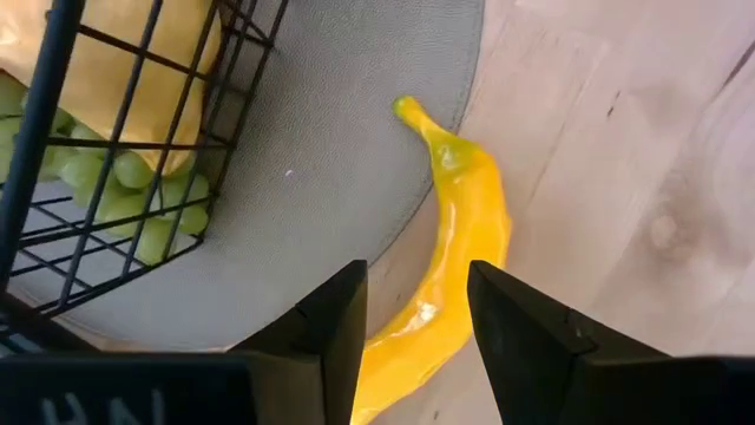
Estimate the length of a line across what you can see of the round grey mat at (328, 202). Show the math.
Actual span ≈ 9.9 cm
Opposite edges: (240, 138), (387, 246)
Span in the image = sqrt((387 - 240)^2 + (246 - 138)^2) = 182 px
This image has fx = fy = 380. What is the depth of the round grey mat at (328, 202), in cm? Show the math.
Distance = focal length * actual span / span in the image = 380 * 9.9 / 182 = 20.7 cm
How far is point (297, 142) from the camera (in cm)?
20.2
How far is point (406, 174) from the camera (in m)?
0.191
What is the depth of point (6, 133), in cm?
17.8
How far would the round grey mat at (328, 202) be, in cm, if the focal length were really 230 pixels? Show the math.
Distance = focal length * actual span / span in the image = 230 * 9.9 / 182 = 12.5 cm
